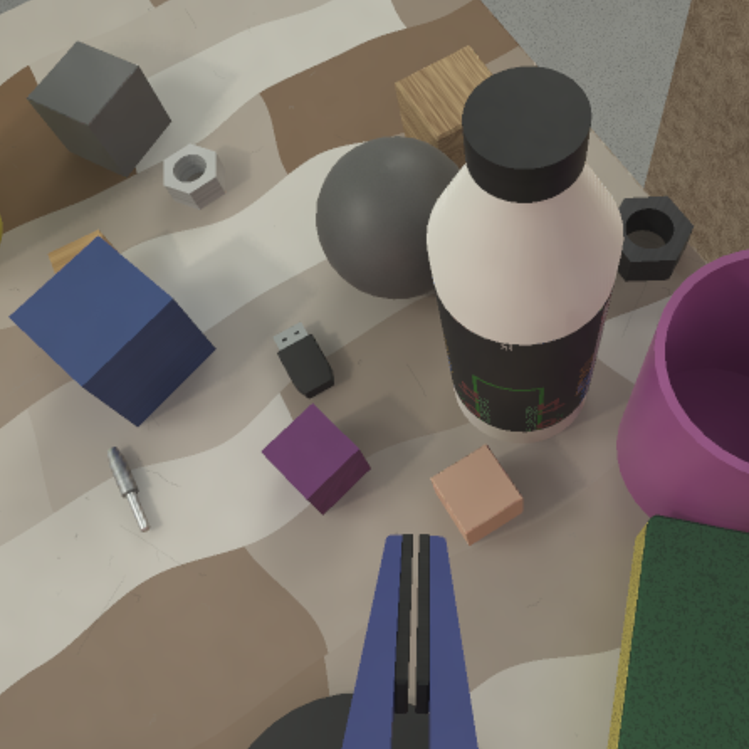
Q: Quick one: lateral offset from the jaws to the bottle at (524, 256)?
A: 2.7 centimeters right
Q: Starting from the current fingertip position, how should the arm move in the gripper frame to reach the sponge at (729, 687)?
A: 9.7 centimeters right, 9.9 centimeters down and 6.3 centimeters forward
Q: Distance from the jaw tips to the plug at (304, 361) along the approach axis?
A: Roughly 18.5 centimeters
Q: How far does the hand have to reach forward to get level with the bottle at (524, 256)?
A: Roughly 7.5 centimeters
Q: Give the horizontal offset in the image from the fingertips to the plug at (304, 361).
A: 5.1 centimeters left
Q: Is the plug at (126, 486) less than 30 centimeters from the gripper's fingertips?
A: Yes
